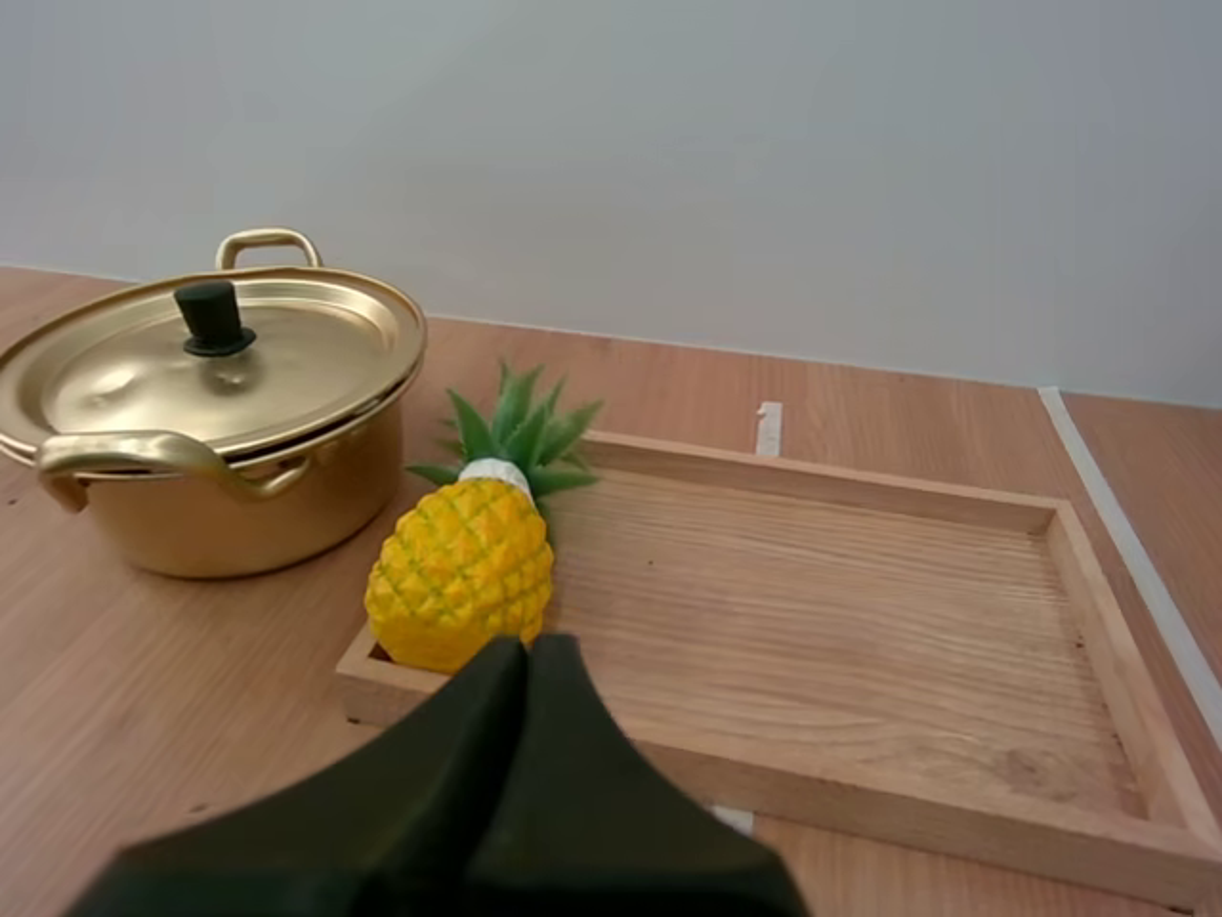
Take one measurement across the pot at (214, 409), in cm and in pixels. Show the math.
Real span ≈ 15.3 cm
Opposite edges: (58, 498), (424, 322)
Span in the image = √((424 − 58)² + (498 − 322)²) = 406 px
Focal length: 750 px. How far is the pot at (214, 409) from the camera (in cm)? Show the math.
Depth = focal length × real span ÷ span in the image = 750 × 15.3 ÷ 406 = 28.3 cm
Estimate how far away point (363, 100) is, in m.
0.439
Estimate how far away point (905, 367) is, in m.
0.462
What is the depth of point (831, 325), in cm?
45.7
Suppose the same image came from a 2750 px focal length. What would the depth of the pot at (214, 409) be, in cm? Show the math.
Depth = focal length × real span ÷ span in the image = 2750 × 15.3 ÷ 406 = 103.6 cm
